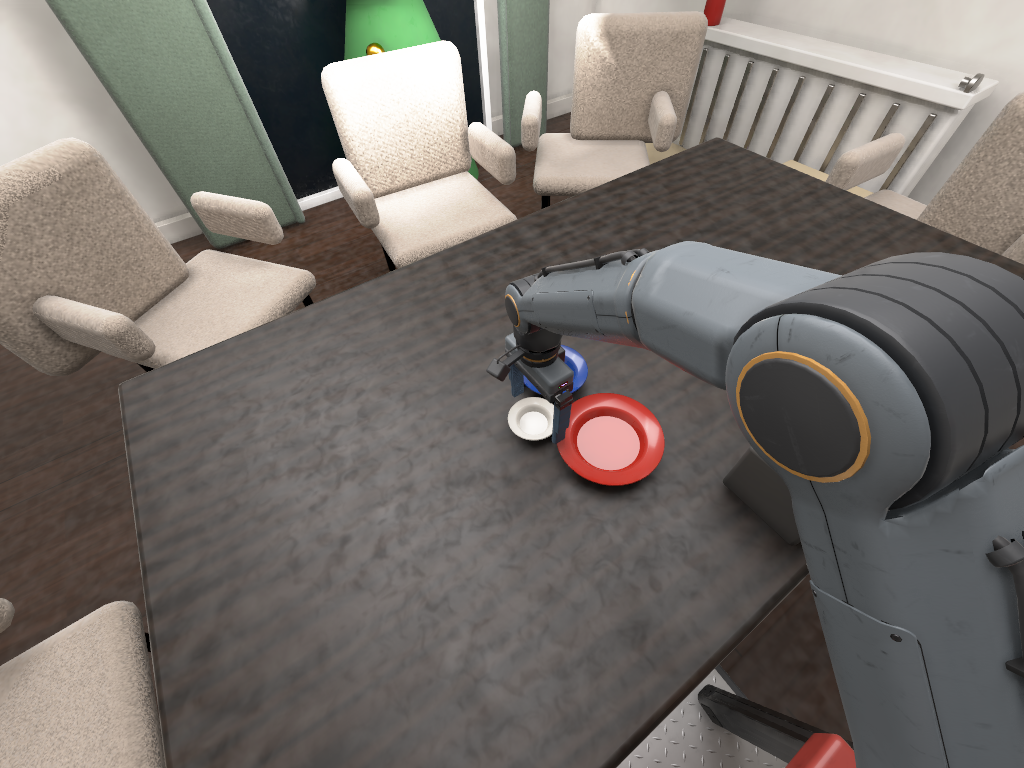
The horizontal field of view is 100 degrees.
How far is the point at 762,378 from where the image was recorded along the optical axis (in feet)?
0.69

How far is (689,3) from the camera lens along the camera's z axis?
104.97 inches

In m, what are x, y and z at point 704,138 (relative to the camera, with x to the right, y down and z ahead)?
(1.206, -1.538, 2.674)

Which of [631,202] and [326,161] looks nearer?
[631,202]

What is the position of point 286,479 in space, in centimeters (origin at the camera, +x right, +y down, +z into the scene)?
(-41.7, 17.7, 78.9)

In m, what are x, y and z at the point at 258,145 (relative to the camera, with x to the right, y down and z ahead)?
(-1.372, -1.291, 2.310)

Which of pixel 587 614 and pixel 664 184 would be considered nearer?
pixel 587 614

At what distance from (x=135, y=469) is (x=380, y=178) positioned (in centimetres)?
148.5

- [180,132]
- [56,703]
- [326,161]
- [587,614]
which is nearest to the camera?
[587,614]

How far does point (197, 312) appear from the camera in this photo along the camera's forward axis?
147.7cm

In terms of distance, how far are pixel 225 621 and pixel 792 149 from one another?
305.0 centimetres

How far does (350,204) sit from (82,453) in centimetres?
147.5

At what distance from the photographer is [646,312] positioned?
300 mm

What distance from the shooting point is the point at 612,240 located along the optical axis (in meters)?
1.21

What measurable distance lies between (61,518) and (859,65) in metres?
3.73

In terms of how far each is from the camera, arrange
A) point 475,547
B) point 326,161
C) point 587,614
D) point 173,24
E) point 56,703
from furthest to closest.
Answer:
point 326,161, point 173,24, point 56,703, point 475,547, point 587,614

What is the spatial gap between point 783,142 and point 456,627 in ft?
9.41

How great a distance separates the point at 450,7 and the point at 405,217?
1.74 metres

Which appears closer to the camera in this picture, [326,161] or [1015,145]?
[1015,145]

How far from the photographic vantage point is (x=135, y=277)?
4.671ft

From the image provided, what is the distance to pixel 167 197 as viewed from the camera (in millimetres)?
2504

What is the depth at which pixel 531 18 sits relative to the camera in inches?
105.72

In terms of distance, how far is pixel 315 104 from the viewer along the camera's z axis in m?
2.50
